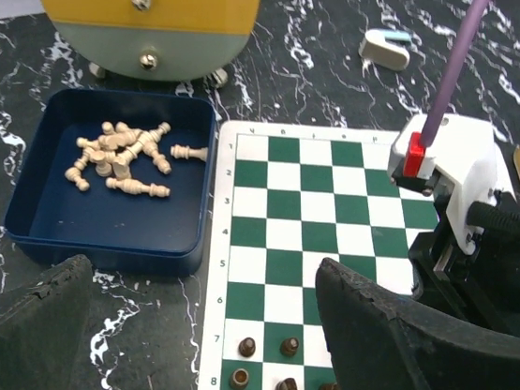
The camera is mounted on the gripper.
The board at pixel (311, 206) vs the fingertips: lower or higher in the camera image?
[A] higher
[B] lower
[A]
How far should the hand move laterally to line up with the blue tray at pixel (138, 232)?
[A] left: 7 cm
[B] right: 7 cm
[A]
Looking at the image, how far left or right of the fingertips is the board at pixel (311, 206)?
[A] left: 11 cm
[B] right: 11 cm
[B]
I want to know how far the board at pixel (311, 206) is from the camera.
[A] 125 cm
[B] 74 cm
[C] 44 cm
[C]
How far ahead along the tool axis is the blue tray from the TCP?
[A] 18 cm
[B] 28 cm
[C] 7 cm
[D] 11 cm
[A]
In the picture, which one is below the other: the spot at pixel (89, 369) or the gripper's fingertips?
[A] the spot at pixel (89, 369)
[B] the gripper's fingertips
[A]
